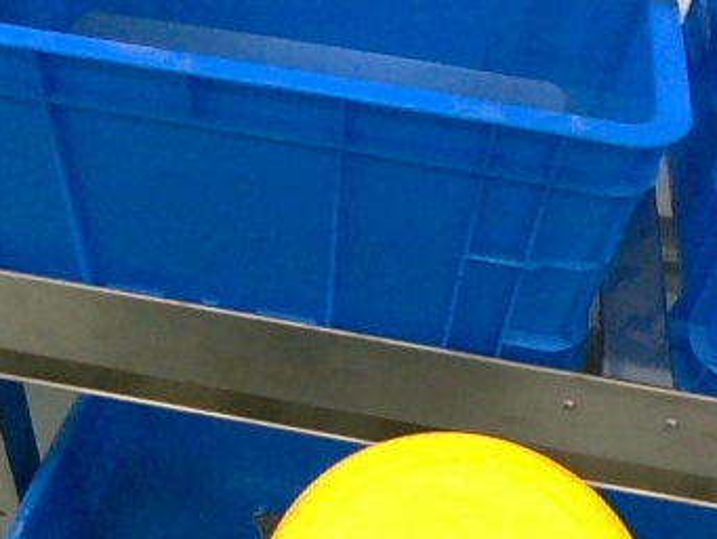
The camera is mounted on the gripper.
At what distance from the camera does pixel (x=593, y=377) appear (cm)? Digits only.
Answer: 44.1
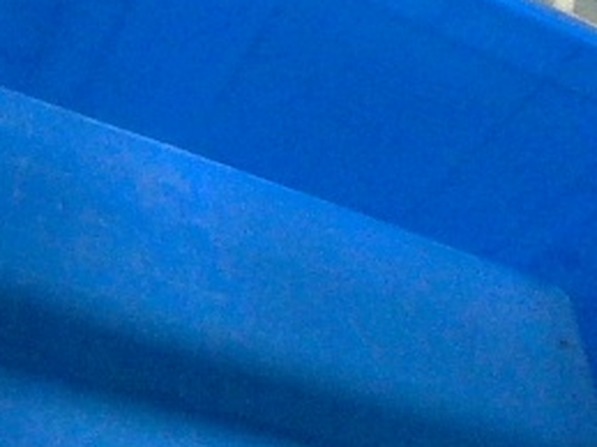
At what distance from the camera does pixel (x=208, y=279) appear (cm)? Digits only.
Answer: 46.3
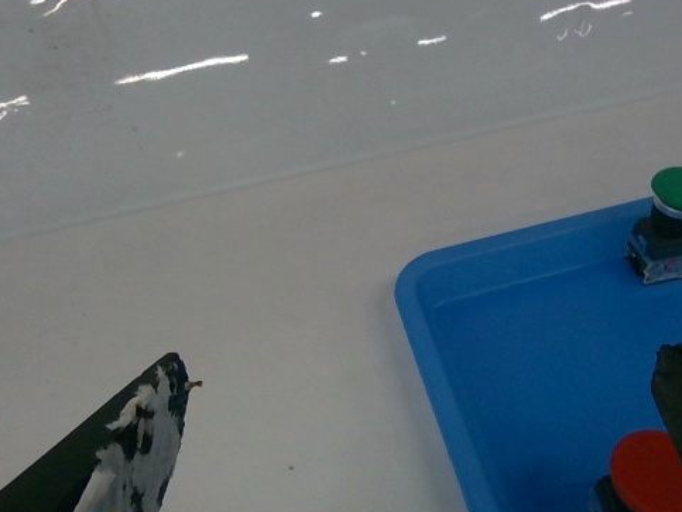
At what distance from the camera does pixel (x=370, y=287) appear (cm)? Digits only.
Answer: 41.1
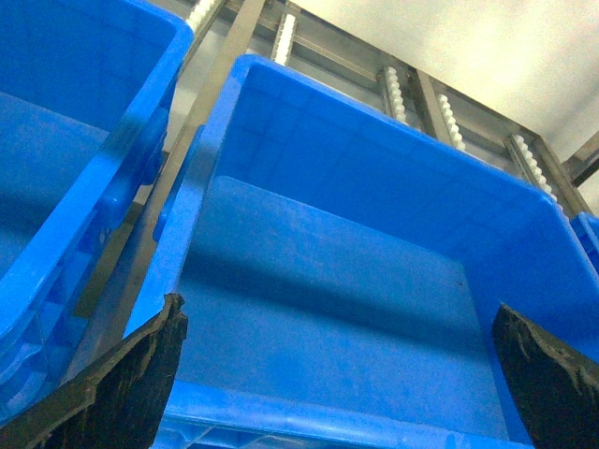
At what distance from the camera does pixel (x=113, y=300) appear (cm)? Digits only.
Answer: 31.9
